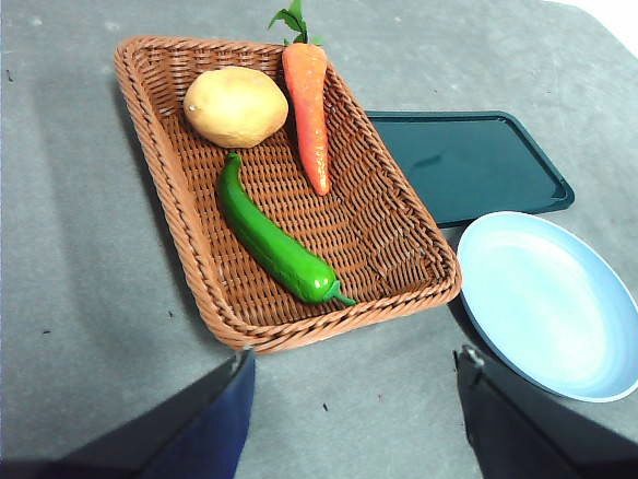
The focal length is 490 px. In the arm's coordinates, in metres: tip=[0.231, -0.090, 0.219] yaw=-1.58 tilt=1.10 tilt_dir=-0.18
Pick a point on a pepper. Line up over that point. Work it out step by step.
Pepper: at (273, 241)
Where the gripper would land: below the image
Offset right in the image ≈ -0.013 m
Offset up in the image ≈ 0.182 m
Image right, in the arm's axes = (cos(yaw), sin(yaw)) = (cos(-1.58), sin(-1.58)) = (-0.009, -1.000)
Image up, in the arm's axes = (-sin(yaw), cos(yaw)) = (1.000, -0.009)
Move = offset right * image right + offset up * image up = -0.013 * (-0.009, -1.000) + 0.182 * (1.000, -0.009) = (0.182, 0.011) m
Goal = tip + move = (0.231, -0.090) + (0.182, 0.011) = (0.413, -0.079) m
Distance to move = sqrt(0.182^2 + 0.011^2) = 0.182 m
Lined up already (within 0.02 m)? 0.182 >= 0.02, so no
